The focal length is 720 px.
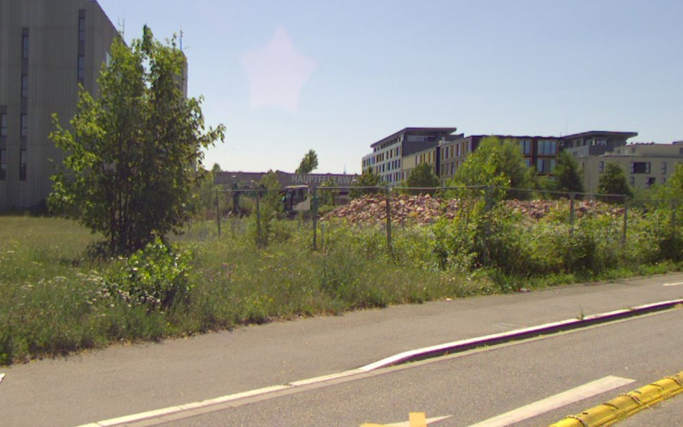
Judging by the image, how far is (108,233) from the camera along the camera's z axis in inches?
658

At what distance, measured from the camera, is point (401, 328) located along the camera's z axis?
9186 millimetres

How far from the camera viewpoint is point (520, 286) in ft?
47.9

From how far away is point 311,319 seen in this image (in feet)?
31.8

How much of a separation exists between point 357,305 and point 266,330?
2.48 m

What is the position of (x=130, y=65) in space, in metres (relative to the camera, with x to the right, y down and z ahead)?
(-4.78, -3.25, 15.82)

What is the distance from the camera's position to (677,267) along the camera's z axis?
21.4m

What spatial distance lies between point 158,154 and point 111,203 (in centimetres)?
169

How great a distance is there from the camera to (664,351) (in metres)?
8.83

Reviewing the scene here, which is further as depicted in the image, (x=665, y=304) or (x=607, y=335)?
(x=665, y=304)

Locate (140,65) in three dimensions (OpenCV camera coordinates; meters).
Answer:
(-4.50, -3.19, 15.63)

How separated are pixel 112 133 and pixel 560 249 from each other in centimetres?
1036

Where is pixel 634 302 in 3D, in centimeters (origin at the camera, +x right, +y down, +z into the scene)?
(483, 144, 1311)

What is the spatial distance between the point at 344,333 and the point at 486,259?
7028 millimetres

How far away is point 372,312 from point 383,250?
7388 mm

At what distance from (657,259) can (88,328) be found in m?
18.2

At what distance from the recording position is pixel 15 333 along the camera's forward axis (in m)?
7.10

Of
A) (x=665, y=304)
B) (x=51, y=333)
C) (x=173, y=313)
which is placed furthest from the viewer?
(x=665, y=304)

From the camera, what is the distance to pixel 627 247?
66.5 ft

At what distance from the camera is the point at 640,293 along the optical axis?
14644 mm

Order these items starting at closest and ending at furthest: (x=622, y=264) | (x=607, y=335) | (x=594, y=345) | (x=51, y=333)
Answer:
(x=51, y=333)
(x=594, y=345)
(x=607, y=335)
(x=622, y=264)

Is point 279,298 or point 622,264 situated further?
point 622,264

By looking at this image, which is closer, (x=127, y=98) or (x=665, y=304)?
(x=665, y=304)
